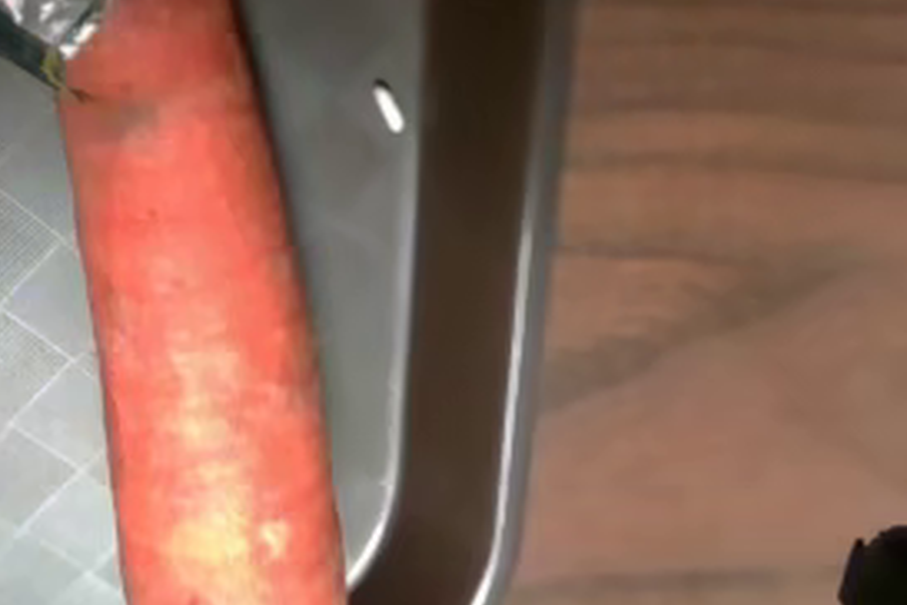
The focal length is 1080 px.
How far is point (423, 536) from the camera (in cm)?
16.5
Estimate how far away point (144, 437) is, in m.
0.126
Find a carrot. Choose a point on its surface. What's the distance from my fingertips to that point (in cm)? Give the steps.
Where the fingertips would meet: at (330, 591), depth ≈ 9.5 cm
Carrot: at (234, 560), depth ≈ 12.9 cm
Forward = object depth − fingertip depth = 12.9 − 9.5 = 3.4 cm
Right of the fingertips ≈ -1.2 cm
Down from the fingertips ≈ 0.8 cm
Distance = √(forward² + right² + down²) = √(3.4² + (-1.2)² + 0.8²) = 3.7 cm
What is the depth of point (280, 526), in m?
0.130
